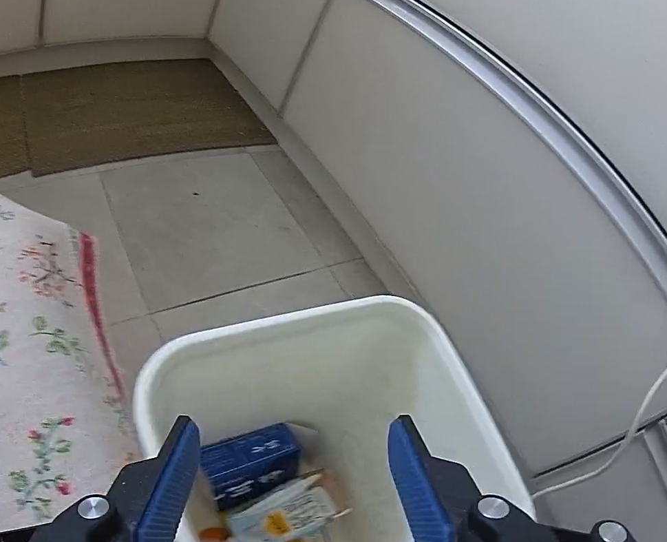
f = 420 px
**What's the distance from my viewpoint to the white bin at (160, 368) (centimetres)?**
20.6 cm

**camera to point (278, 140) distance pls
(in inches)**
33.6 in

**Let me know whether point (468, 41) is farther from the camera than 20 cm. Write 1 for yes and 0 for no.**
1

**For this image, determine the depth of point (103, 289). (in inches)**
19.7 in

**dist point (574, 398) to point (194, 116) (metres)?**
0.828 m

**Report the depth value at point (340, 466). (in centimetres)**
41.6 cm

